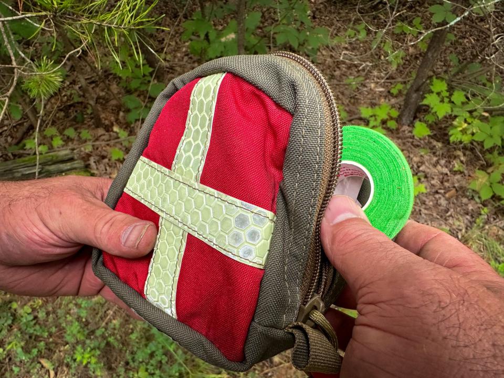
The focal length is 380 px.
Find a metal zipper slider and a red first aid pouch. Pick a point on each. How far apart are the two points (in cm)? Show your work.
Metal zipper slider: at (308, 309), depth ~ 16.4 cm
Red first aid pouch: at (234, 212), depth ~ 16.2 cm
Difference across the image ~ 5.3 cm
Depth difference = 16.4 - 16.2 = 0.2 cm
Total distance = sqrt(difference across the image**2 + depth difference**2) = sqrt(5.3**2 + 0.2**2) = 5.3 cm
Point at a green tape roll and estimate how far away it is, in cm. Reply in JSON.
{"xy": [382, 177], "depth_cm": 20.3}
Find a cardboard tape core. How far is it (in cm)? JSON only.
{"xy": [355, 183], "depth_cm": 22.5}
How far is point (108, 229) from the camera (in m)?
0.20
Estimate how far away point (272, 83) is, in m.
0.16
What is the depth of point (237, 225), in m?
0.16
